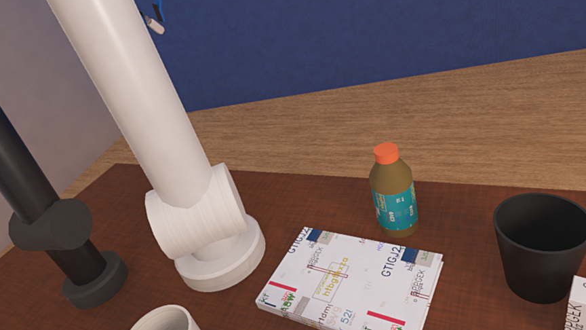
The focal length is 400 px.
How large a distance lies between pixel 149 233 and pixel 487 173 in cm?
176.4

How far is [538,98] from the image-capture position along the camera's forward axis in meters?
2.401

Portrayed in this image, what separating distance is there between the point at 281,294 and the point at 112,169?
0.665m

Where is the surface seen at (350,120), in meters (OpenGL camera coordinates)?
(0.408, 0.312, -2.805)

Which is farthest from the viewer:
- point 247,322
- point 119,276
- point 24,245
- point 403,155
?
point 403,155

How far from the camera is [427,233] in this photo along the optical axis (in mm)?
550

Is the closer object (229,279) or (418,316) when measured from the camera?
(418,316)

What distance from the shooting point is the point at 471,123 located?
2.372 metres

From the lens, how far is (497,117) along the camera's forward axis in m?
2.351

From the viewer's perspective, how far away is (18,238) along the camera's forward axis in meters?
0.551

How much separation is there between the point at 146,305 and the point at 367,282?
325mm

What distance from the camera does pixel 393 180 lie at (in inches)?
19.97

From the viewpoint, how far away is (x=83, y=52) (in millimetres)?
421

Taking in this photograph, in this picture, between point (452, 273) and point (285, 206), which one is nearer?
point (452, 273)

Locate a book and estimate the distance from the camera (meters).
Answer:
(353,285), 0.496 meters

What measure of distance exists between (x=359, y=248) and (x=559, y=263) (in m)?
0.232

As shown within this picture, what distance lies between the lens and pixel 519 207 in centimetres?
44.1

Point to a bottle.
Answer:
[393,192]

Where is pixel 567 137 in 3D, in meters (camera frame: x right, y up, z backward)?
(1.406, 0.141, -2.044)

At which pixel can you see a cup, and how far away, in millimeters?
(542,233), 448 millimeters

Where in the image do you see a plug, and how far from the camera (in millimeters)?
[154, 25], 880 millimeters
